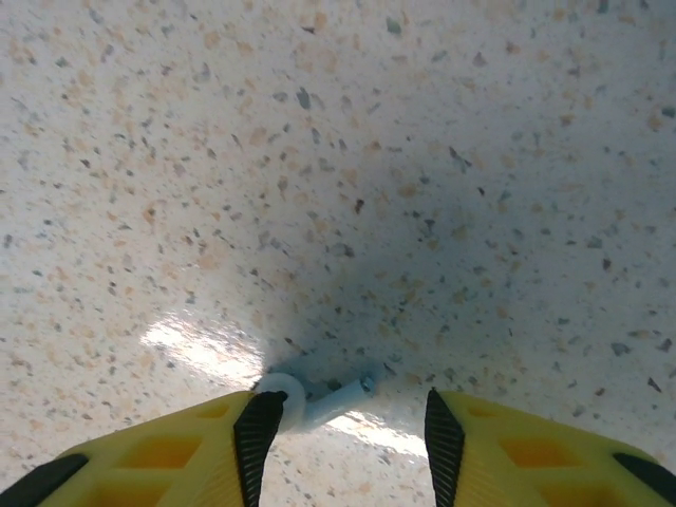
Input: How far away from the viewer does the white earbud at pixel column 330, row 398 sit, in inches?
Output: 4.3
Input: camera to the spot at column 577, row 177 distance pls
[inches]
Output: 3.7
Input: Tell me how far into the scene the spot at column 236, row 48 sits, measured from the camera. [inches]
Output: 4.0
